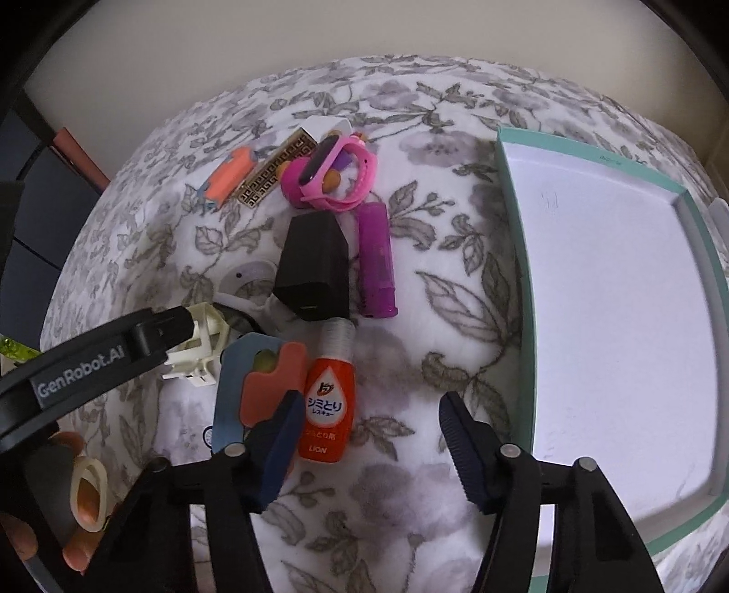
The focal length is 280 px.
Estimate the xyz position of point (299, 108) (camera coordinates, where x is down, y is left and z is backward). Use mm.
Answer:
(-255, 84, -257)

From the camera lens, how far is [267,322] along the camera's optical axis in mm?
150

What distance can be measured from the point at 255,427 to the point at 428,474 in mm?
90

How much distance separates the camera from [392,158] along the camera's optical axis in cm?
20.2

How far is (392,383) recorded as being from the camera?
145 millimetres

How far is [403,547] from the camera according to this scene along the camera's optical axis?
4.44 inches

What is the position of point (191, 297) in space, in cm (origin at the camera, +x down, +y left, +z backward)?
(-2.0, 14.4, -19.3)

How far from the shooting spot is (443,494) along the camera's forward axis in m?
0.12

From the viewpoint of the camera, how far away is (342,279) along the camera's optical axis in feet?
0.50

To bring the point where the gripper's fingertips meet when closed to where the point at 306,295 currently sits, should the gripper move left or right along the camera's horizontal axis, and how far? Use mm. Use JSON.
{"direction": "left", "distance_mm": 33}

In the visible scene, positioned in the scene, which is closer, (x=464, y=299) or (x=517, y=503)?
(x=517, y=503)

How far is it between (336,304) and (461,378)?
3.03 inches

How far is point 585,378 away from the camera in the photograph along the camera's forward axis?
121 millimetres

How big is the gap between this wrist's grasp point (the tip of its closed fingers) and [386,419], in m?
0.02

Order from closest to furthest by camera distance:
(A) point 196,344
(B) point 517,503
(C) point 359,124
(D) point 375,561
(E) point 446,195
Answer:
1. (B) point 517,503
2. (D) point 375,561
3. (A) point 196,344
4. (E) point 446,195
5. (C) point 359,124

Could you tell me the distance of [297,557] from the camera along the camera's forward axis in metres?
0.12

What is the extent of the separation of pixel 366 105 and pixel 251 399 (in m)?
0.30

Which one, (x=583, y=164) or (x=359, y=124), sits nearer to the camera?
(x=583, y=164)

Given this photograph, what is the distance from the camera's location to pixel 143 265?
229 millimetres

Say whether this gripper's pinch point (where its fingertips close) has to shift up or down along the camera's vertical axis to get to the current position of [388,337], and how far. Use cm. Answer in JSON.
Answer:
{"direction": "up", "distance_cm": 2.8}

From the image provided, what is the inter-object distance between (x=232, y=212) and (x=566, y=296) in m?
0.27

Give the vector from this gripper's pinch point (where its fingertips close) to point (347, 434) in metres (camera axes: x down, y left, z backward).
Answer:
(0.020, 0.012, -0.003)

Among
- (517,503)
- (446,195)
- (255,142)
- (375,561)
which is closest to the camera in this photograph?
(517,503)

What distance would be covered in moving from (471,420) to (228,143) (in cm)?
39.2

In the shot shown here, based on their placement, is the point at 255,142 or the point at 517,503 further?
the point at 255,142

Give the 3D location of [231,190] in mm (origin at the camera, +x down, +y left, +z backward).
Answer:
(-125, 133, -224)

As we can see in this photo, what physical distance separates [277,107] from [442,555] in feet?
1.59
